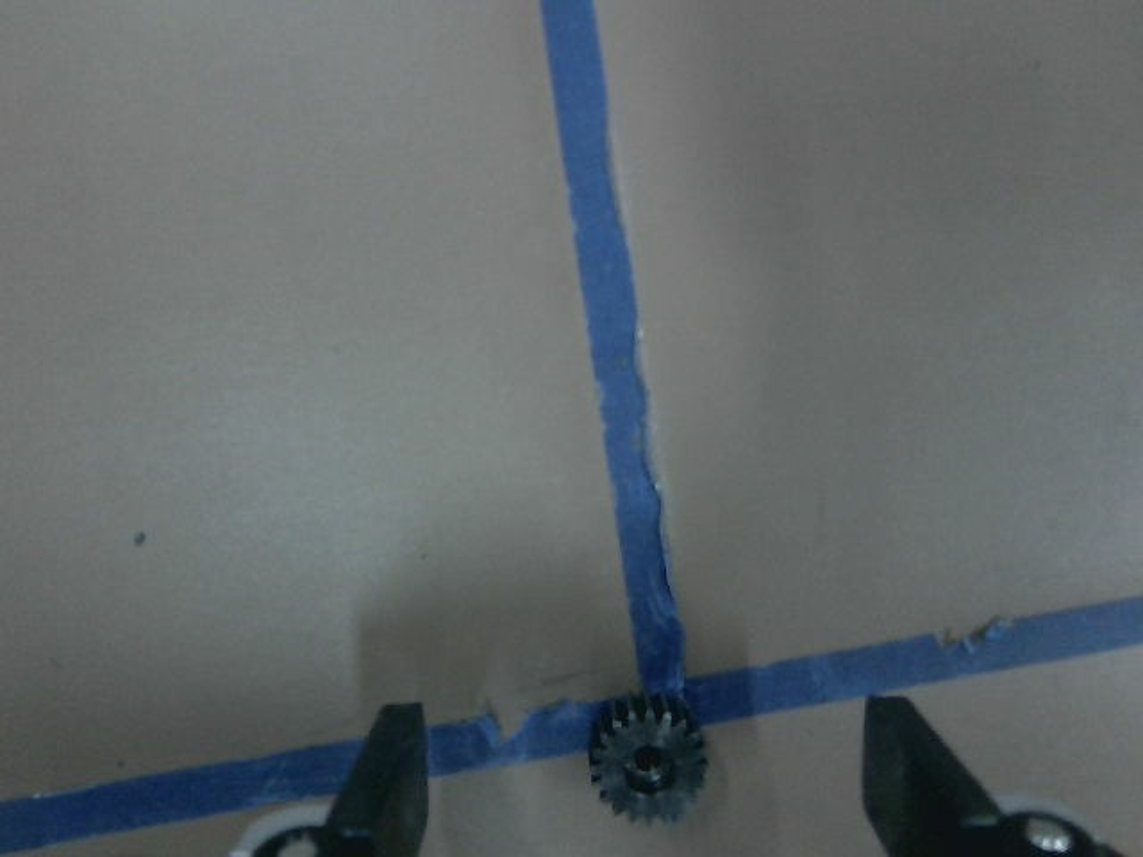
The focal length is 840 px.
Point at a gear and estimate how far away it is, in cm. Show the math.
Position in the image: (649, 759)
Endpoints: (590, 758), (704, 758)
Apparent size = 704 - 590 = 114 px
True size: about 2.2 cm
Distance = focal length * true size / apparent size = 840 * 2.2 / 114 = 16.2 cm
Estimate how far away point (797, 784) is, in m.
0.169
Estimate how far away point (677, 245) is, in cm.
15.5
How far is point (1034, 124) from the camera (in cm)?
15.6
